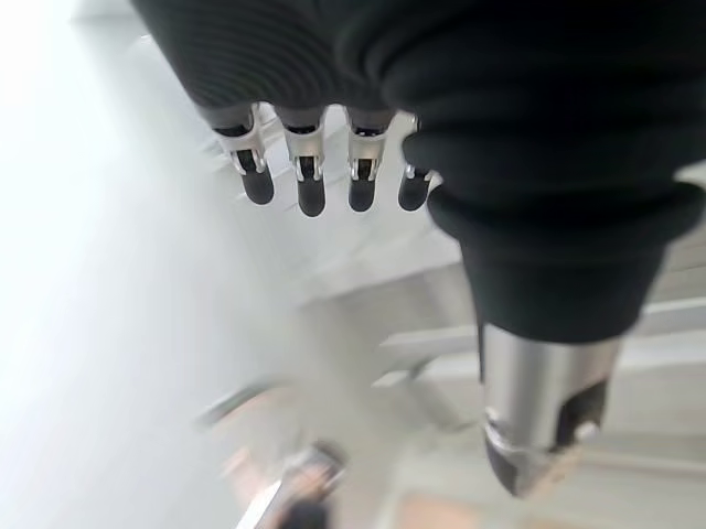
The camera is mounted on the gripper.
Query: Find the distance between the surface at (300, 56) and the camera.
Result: Approximately 6.9 centimetres.
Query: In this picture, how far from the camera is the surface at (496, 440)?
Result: Approximately 9.5 centimetres.
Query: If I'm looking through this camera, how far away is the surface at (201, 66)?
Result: Approximately 7.7 centimetres.
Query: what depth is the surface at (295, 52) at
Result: Approximately 6.8 centimetres.
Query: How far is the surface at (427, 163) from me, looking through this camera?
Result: Approximately 6.3 centimetres.
